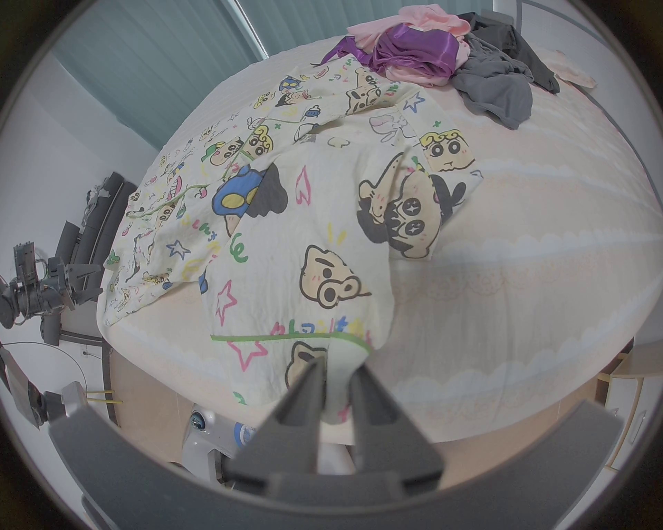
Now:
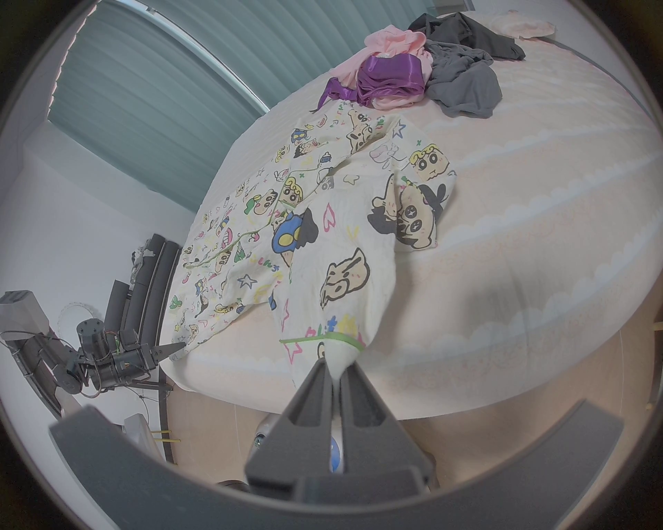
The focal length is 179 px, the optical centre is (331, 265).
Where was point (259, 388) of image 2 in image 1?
[186, 383]
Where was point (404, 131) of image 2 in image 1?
[420, 106]
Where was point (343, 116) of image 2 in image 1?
[348, 72]
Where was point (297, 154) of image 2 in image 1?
[281, 103]
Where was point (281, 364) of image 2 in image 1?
[209, 365]
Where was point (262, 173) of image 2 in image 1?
[235, 118]
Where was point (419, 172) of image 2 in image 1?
[430, 159]
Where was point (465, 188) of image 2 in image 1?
[478, 197]
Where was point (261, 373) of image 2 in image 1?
[188, 368]
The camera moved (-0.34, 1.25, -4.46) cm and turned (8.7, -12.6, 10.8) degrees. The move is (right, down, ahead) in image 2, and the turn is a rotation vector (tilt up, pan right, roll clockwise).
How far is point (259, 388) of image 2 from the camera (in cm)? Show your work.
In image 1: (186, 383)
Lens distortion: too large to triangulate
Depth: about 16.8 cm
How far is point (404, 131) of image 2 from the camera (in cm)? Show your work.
In image 1: (420, 106)
Lens distortion: too large to triangulate
Depth: about 16.3 cm
